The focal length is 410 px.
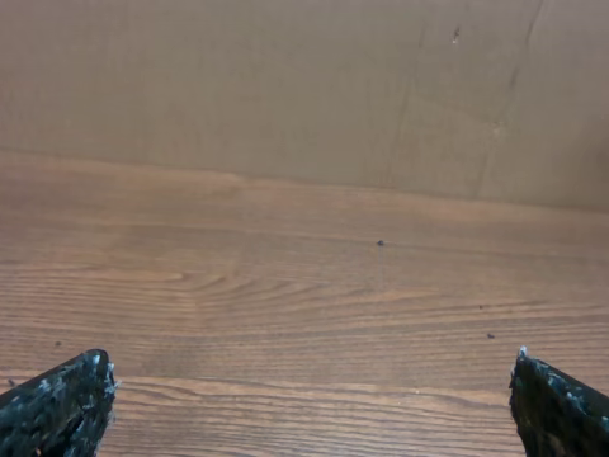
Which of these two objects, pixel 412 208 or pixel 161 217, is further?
pixel 412 208

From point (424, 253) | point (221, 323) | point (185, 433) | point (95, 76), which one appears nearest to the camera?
point (185, 433)

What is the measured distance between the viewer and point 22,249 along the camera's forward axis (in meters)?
0.404

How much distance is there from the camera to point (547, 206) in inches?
25.80

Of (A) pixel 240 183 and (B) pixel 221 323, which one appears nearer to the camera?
(B) pixel 221 323

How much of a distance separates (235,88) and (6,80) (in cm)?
30.3

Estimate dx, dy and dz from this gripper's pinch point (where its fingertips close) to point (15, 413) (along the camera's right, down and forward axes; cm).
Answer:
(-4.9, -0.4, -2.8)

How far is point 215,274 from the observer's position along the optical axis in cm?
40.4

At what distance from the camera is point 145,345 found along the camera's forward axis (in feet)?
1.042

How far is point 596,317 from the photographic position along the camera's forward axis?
0.411 meters

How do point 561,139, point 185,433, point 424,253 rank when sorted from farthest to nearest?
point 561,139 > point 424,253 > point 185,433

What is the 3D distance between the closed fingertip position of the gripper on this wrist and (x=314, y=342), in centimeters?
25.2

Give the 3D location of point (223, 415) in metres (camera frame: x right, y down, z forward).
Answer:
(-0.053, 0.124, 0.273)

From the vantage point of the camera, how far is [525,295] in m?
0.433

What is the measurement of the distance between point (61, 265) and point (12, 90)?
330 millimetres

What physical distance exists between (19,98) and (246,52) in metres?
0.318

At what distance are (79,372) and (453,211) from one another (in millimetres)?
580

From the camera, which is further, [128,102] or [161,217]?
[128,102]

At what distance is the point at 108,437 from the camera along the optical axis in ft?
0.829

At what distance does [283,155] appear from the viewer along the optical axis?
2.022 ft

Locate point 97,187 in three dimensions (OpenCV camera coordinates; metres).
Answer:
(-0.263, -0.053, 0.532)

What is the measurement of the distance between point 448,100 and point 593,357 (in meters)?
0.377

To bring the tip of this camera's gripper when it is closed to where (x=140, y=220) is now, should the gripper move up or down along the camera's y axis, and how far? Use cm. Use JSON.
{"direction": "up", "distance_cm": 4.3}

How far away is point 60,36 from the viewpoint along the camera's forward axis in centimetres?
53.7

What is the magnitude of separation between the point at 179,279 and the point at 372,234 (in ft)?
0.776

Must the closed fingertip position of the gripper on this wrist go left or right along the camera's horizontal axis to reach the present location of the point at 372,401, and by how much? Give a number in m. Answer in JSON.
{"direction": "right", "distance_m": 0.047}

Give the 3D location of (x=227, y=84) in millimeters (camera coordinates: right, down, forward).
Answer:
(-105, -197, 568)
